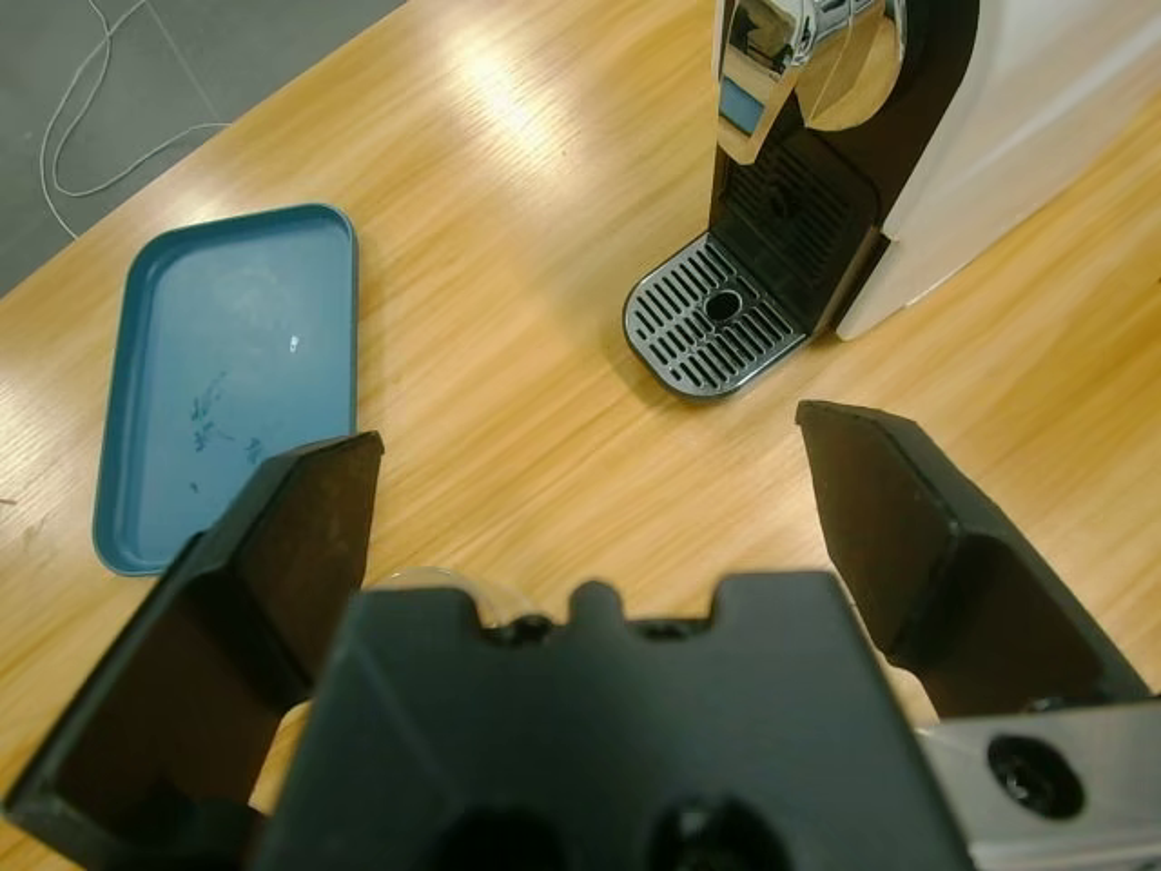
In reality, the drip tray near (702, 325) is 7.4 cm wide.
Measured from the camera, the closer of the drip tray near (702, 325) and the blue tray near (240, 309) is the drip tray.
